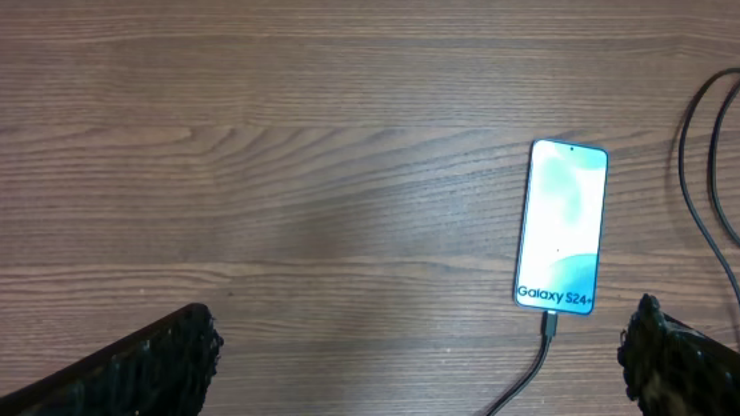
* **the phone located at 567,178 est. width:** 7.6 centimetres
